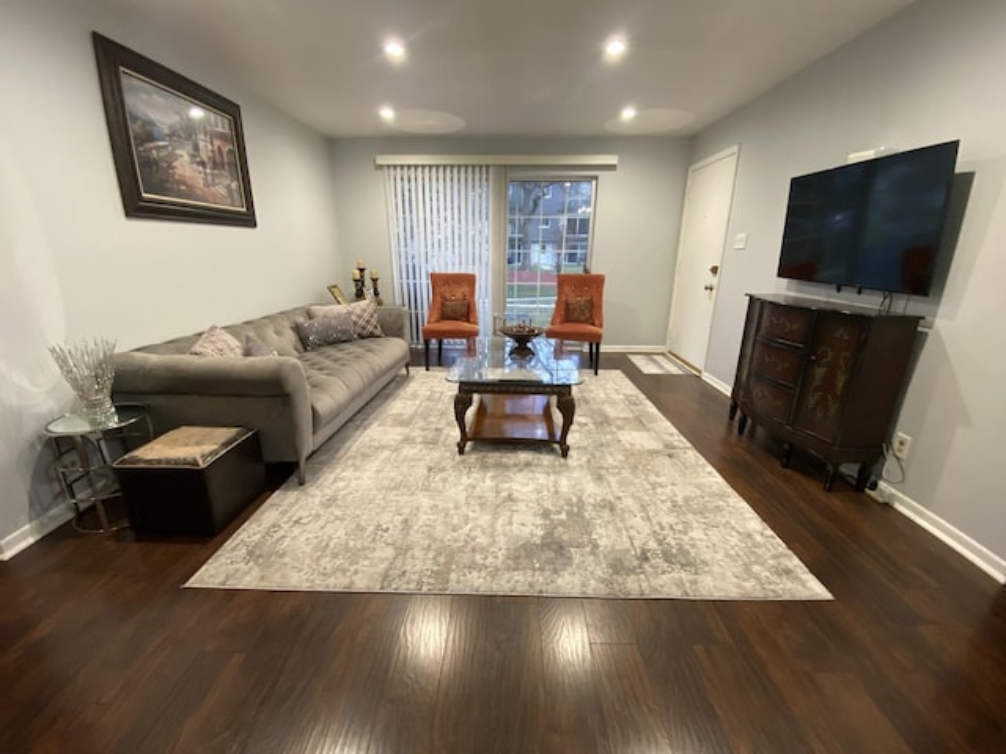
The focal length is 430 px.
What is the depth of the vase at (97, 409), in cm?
191.8
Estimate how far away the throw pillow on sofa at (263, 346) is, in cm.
263.9
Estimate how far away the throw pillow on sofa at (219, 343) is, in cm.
243.0
